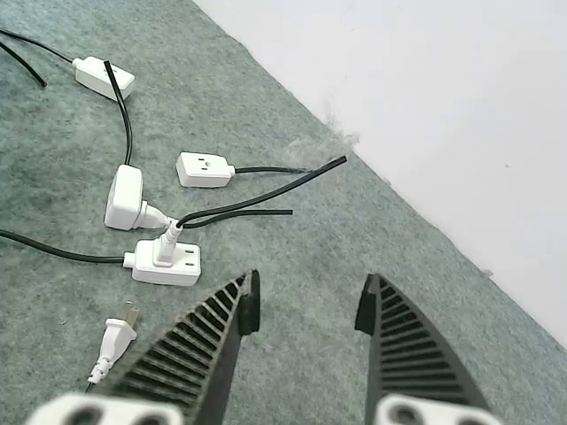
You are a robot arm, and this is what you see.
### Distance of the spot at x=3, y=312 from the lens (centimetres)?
It's 25.0 centimetres away.

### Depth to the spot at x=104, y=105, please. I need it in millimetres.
Looks like 399 millimetres.

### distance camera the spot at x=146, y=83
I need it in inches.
17.8 inches from the camera.

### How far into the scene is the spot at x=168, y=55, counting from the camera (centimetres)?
That's 50.7 centimetres.

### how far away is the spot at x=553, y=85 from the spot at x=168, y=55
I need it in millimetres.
They're about 457 millimetres apart.

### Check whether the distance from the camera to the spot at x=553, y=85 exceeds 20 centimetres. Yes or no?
yes

